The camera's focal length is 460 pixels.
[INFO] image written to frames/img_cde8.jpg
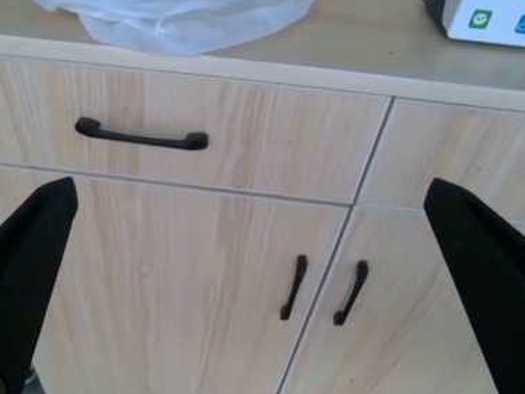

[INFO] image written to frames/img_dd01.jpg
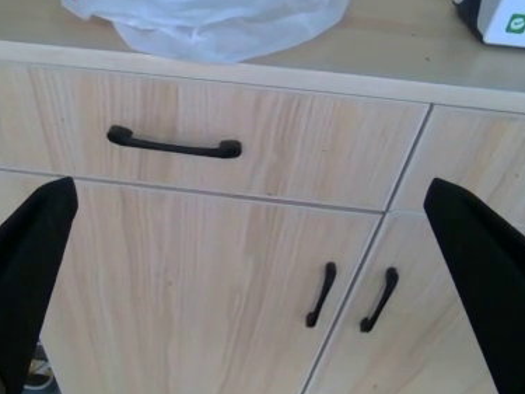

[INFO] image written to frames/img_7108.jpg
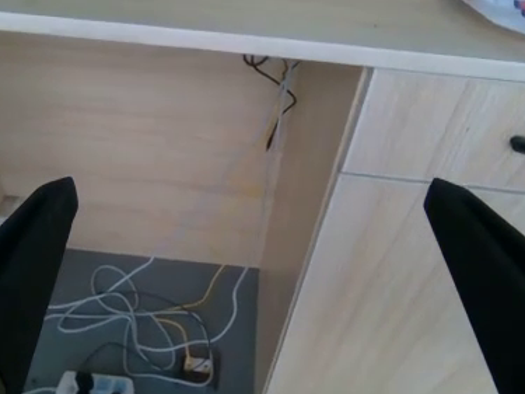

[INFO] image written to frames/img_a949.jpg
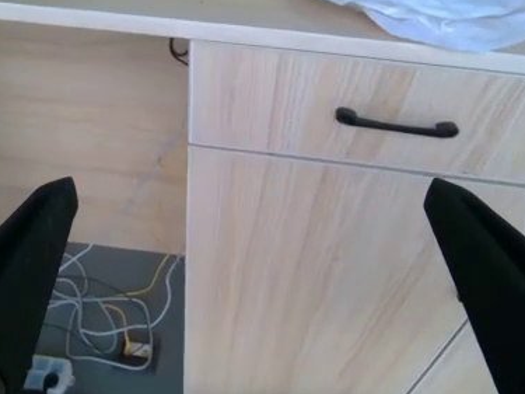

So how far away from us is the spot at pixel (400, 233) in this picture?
63.6 cm.
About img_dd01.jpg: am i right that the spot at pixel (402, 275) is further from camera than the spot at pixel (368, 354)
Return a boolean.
False
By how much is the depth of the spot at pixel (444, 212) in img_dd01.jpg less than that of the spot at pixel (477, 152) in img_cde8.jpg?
34.1 cm.
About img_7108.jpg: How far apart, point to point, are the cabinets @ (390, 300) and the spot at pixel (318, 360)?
21.0 cm.
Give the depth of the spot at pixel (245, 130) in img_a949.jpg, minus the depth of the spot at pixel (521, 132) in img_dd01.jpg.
9.5 cm.
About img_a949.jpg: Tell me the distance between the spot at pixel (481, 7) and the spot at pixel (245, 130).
25.3 cm.
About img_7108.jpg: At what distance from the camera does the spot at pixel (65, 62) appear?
95.7 cm.
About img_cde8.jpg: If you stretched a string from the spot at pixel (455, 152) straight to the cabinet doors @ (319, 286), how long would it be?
24.4 cm.
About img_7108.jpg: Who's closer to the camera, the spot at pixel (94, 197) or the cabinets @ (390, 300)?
The cabinets @ (390, 300).
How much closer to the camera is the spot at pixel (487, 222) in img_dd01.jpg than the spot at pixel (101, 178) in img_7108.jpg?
106.4 cm.
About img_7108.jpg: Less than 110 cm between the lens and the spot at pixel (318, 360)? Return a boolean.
True
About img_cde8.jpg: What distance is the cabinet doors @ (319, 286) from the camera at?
61.3 cm.
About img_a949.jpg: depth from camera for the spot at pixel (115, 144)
114.7 cm.
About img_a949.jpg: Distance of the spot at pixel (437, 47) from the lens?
45.9 cm.
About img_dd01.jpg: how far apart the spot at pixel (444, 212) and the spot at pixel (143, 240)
47.1 cm.
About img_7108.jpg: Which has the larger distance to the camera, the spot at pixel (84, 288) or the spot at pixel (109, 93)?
The spot at pixel (84, 288).
